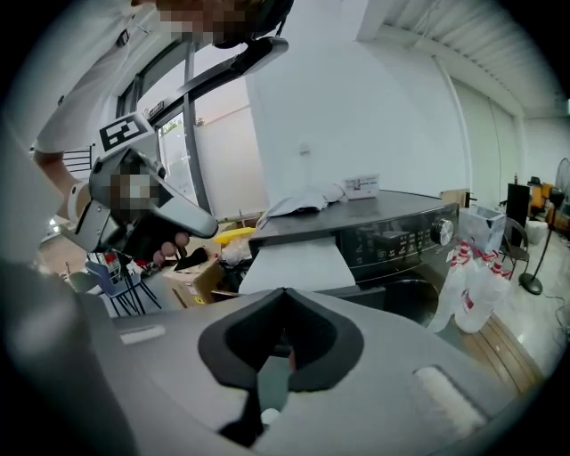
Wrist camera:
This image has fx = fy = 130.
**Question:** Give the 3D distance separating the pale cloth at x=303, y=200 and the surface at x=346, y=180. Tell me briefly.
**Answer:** 209 millimeters or so.

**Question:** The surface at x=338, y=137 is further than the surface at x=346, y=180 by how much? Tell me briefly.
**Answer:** Approximately 416 millimeters.

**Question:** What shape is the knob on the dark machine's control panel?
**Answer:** Round

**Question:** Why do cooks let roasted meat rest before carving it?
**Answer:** Resting helps the meat keep more of its juices when it is cut.

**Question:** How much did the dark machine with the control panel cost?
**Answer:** Can't tell from the photo

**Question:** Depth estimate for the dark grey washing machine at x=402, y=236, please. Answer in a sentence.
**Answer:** I'd say 227 millimeters.

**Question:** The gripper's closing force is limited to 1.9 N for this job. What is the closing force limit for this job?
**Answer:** 1.9 N

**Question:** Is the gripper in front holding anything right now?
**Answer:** It doesn't appear to be holding anything.

